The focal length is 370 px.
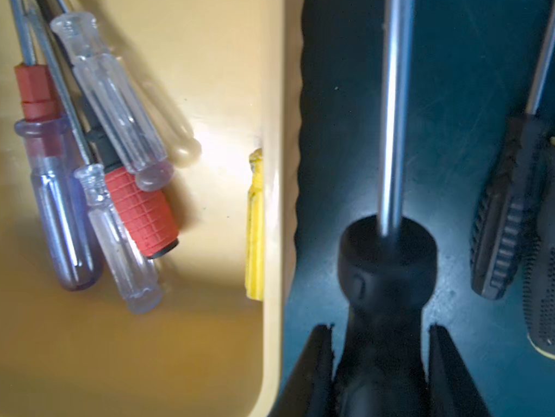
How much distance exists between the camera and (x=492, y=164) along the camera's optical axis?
0.458ft

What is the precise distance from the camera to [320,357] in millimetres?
76

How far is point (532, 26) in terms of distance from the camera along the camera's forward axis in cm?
11.5

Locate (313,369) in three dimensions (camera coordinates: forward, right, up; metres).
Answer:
(0.073, 0.008, -0.028)

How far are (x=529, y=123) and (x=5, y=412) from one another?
0.232 m

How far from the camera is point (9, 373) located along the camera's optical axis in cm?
19.7

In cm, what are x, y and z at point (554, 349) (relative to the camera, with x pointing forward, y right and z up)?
(13.5, 11.2, -5.4)

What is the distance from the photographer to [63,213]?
0.207 m

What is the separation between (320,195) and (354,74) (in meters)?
0.055

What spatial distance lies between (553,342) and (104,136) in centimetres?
21.0

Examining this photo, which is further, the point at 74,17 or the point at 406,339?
the point at 74,17

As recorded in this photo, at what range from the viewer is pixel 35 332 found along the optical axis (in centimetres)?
20.9

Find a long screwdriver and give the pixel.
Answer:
(386, 282)

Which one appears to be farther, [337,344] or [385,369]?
[337,344]

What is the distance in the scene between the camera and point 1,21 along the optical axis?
0.200m

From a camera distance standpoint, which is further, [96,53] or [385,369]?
[96,53]

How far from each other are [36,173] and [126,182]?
47 millimetres

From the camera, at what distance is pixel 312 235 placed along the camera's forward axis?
0.603 ft
